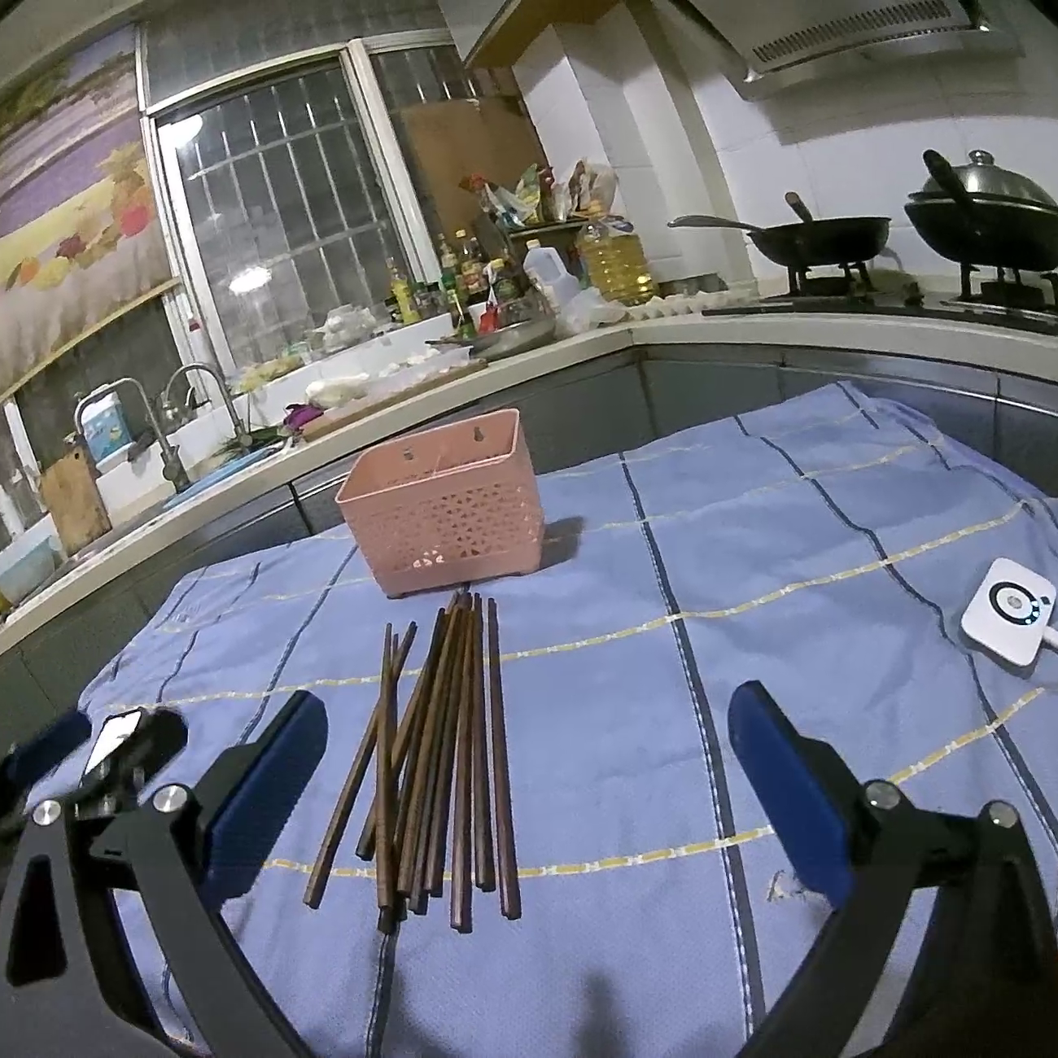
Q1. For moving the wok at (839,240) to the pink perforated utensil basket at (441,504), state the direction in the image: up or down.
A1. down

Q2. Compared to the pink perforated utensil basket at (441,504), is the wok more to the left or to the right in this photo?
A2. right

Q3. to bring the pink perforated utensil basket at (441,504) to the wok, closer to camera or farther from camera?
A3. farther

